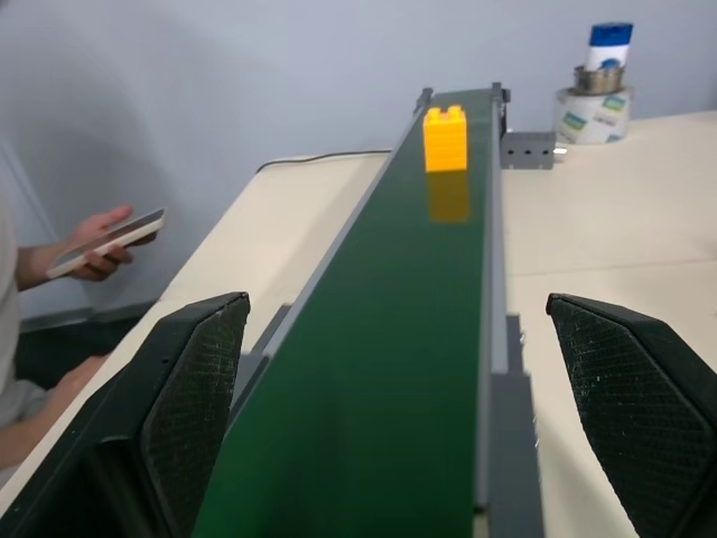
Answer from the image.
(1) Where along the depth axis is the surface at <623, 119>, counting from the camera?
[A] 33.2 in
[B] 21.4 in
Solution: B
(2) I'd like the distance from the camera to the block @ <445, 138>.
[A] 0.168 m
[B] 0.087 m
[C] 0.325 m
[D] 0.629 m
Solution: C
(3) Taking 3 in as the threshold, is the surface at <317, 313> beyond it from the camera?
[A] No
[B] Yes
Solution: B
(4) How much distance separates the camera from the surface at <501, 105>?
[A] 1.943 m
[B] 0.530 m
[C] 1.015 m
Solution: B
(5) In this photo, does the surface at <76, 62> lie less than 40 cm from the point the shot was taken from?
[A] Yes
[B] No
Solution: B
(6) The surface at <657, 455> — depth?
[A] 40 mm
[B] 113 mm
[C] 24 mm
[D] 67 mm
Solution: D
